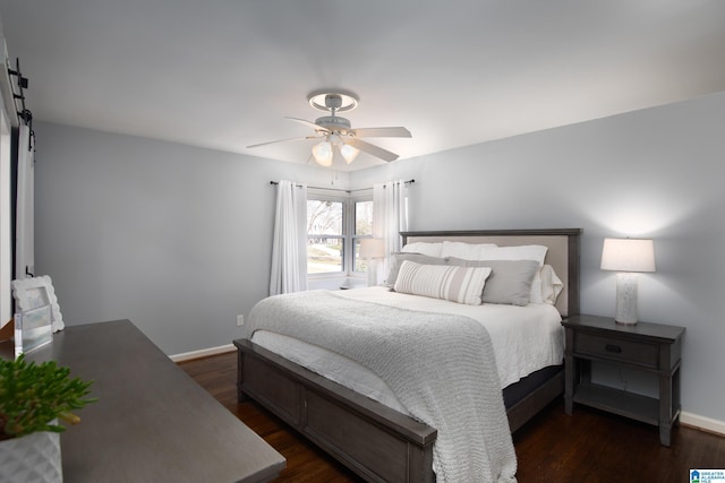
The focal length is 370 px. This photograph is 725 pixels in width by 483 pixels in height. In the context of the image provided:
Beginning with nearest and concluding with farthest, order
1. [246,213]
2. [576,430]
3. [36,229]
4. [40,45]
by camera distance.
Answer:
1. [40,45]
2. [576,430]
3. [36,229]
4. [246,213]

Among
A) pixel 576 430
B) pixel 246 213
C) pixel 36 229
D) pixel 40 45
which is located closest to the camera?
pixel 40 45

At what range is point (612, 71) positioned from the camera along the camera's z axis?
2.25m

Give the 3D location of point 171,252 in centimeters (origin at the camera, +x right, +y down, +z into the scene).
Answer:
(-196, 12, 383)

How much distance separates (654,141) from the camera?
9.07ft

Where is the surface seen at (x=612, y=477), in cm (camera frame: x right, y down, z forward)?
(136, 129, 204)

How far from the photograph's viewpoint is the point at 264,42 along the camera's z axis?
6.38 feet

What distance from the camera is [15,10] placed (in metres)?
1.67

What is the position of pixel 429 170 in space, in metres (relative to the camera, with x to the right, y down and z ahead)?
(0.78, -0.83, 4.32)

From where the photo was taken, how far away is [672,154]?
269cm

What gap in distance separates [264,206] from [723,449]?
442 centimetres

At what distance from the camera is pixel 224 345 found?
4.22 meters

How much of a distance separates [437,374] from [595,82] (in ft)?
6.85

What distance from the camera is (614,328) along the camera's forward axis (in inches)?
102

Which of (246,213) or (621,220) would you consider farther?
(246,213)

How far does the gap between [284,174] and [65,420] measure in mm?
4304

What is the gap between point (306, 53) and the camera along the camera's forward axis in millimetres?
2057

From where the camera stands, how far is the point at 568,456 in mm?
2234

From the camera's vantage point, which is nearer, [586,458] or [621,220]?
[586,458]

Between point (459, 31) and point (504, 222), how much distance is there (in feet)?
7.23

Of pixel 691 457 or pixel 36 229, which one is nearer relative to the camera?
pixel 691 457

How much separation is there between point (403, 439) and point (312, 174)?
12.7ft

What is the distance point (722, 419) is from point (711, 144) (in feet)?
6.10
